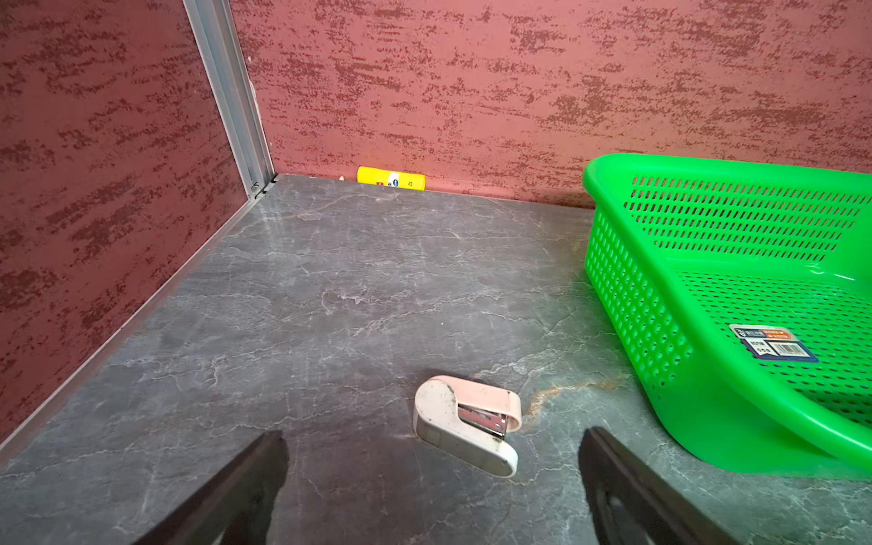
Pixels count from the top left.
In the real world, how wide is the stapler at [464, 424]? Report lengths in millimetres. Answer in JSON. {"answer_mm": 57}
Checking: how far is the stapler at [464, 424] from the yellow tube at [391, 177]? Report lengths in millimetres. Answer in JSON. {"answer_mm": 340}
